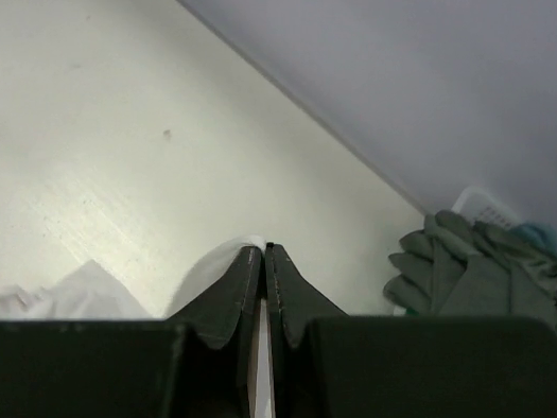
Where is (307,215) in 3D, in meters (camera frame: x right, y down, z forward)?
(0.046, 0.011, 0.685)

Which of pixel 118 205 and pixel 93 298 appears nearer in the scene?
pixel 93 298

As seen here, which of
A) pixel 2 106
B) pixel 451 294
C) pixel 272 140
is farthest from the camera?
pixel 272 140

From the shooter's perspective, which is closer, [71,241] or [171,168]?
[71,241]

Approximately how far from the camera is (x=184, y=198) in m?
0.62

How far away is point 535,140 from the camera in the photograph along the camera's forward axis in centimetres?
62.7

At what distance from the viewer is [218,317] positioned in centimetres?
8.1

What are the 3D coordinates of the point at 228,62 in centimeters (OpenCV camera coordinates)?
(-9.8, -28.9, 80.9)

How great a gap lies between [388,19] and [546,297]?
0.45m

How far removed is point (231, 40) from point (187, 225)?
17.82 inches

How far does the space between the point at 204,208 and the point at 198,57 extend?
0.33 meters

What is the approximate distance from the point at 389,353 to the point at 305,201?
0.67m

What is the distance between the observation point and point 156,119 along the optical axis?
2.213 feet

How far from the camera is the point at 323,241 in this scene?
0.67 m

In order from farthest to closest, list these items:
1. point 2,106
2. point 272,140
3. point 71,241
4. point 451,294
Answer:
point 272,140
point 2,106
point 71,241
point 451,294

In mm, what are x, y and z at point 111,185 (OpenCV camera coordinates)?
(-239, -34, 588)

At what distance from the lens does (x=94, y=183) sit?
58.0cm

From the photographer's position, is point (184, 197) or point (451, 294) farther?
point (184, 197)

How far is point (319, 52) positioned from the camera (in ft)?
2.48

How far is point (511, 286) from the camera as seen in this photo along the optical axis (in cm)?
49.4

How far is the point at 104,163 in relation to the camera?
1.970ft

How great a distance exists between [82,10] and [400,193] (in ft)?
2.24

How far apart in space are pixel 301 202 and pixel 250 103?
0.717 ft
